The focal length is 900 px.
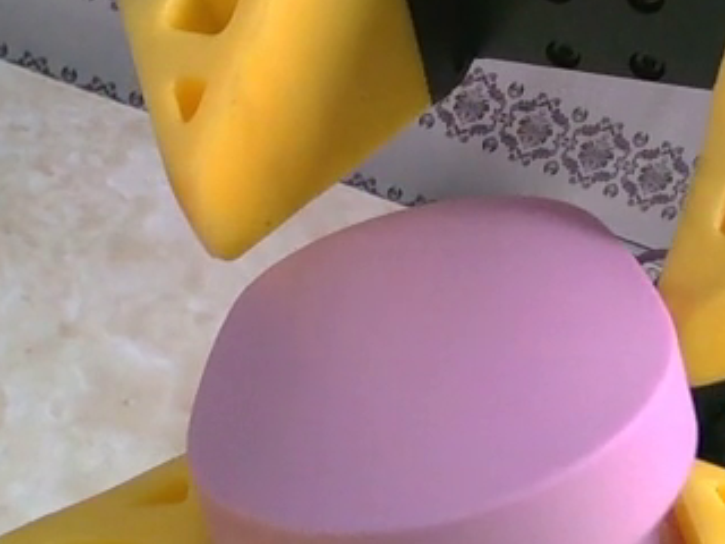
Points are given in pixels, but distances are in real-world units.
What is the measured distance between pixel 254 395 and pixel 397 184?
2.401 feet

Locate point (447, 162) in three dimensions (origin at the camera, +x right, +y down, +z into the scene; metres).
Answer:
(0.076, -0.097, 0.781)

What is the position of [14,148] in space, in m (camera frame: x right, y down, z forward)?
(-0.231, -0.083, 0.611)

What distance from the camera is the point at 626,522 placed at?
6.4cm

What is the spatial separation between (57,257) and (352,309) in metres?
0.495

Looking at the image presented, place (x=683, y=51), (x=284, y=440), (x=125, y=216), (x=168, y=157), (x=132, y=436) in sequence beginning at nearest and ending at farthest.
(x=284, y=440)
(x=168, y=157)
(x=683, y=51)
(x=132, y=436)
(x=125, y=216)

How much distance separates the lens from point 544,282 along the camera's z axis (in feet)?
0.264

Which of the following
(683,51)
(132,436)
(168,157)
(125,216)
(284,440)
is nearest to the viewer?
(284,440)

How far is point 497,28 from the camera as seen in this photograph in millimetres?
164

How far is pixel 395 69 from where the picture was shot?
0.476ft

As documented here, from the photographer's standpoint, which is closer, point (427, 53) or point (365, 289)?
point (365, 289)

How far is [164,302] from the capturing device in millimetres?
544

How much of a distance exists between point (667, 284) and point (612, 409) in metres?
0.022

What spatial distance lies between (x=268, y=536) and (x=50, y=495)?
1.289ft

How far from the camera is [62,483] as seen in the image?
43.1 centimetres

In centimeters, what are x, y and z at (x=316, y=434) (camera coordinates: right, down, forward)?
(-0.3, 1.2, 6.7)

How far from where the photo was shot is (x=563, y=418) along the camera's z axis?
64 millimetres

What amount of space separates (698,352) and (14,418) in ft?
1.371

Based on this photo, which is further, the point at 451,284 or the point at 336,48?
the point at 336,48

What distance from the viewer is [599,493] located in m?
0.061

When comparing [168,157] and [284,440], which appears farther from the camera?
[168,157]

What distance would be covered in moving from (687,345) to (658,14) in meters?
0.081

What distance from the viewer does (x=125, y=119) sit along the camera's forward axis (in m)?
0.685
